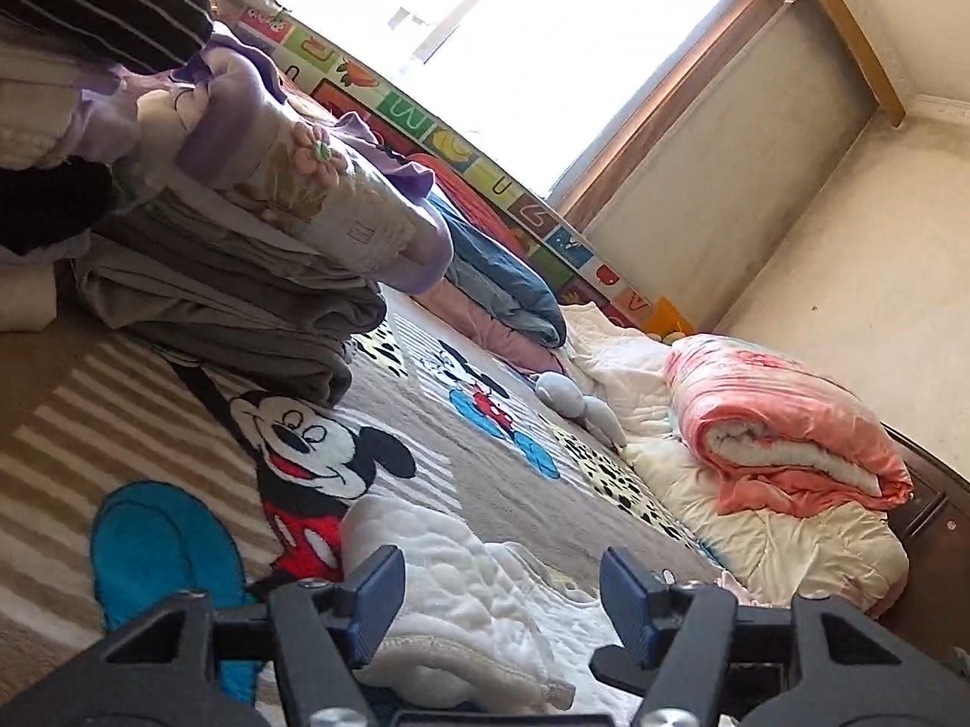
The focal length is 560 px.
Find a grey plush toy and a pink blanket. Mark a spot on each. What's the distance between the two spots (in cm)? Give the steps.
Grey plush toy: at (558, 391), depth ≈ 119.3 cm
Pink blanket: at (792, 442), depth ≈ 106.6 cm
Gap in the image plane ≈ 50.0 cm
Depth gap = 119.3 - 106.6 = 12.7 cm
Distance = √(gap in the image plane² + depth gap²) = √(50.0² + 12.7²) = 51.6 cm
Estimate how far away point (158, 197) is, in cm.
26.2
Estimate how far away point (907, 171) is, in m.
1.614
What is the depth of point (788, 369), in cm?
119.3
